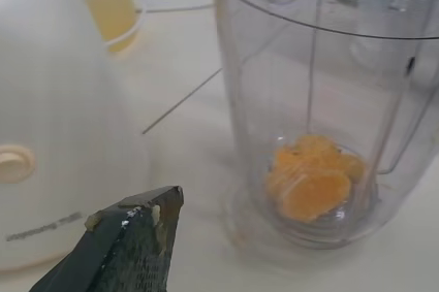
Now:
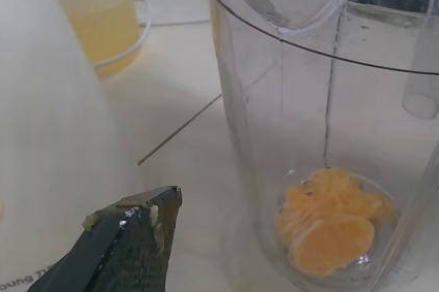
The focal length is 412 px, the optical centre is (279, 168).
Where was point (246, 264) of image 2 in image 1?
[241, 218]
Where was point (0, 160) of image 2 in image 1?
[35, 120]
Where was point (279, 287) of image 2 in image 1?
[270, 236]
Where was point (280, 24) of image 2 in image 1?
[270, 0]
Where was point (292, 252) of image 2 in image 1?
[282, 202]
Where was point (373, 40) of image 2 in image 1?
[338, 12]
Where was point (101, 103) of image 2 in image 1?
[115, 75]
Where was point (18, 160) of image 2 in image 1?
[49, 121]
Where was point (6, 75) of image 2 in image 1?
[41, 48]
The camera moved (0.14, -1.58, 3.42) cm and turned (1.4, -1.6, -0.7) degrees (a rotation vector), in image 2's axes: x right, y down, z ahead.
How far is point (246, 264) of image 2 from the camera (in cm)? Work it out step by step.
In image 1: (241, 218)
Lens distortion: small
Corrected for the turn = (241, 218) rotated by (-1.4, 1.6, 0.7) degrees = (252, 228)
Shift in y = 228 − 264 = -36 px
Pixels from centre = 228 − 168 = 60 px
Depth = (focal length × move down − pixels from centre × move ahead) / shift = (412 × (-1.58) − 60 × 3.42) / (-36) = (-650.96 − 205.2) / (-36) = -856.16 / (-36) = 23.8 cm
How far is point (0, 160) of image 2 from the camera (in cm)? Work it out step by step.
In image 1: (35, 120)
Lens distortion: small
Corrected for the turn = (35, 120) rotated by (-1.4, 1.6, 0.7) degrees = (51, 128)
Shift in x = 51 − 0 = 51 px
Pixels from centre = 51 − 279 = -228 px
Depth = (focal length × move right − pixels from centre × move ahead) / shift = (412 × 0.14 − (-228) × 3.42) / 51 = (57.68 − (-779.76)) / 51 = 837.44 / 51 = 16.4 cm
